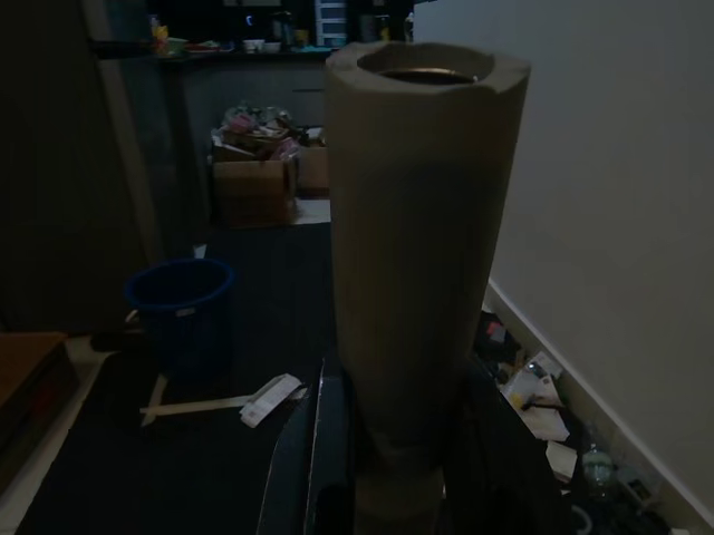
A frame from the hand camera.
Looking at this photo, what's the depth of the point at (x=531, y=367)?
A. 498 millimetres B. 1971 millimetres C. 991 millimetres
-> C
Depth of the point at (x=409, y=330) from the viewer?
A. 67 millimetres B. 36 millimetres C. 19 millimetres
-> A
The point at (x=392, y=440) is how far from the camera?
A. 127 millimetres B. 51 millimetres C. 81 millimetres D. 33 millimetres
-> C
What's the camera depth reading for the point at (x=501, y=424)?
A. 74 millimetres B. 146 millimetres
-> A
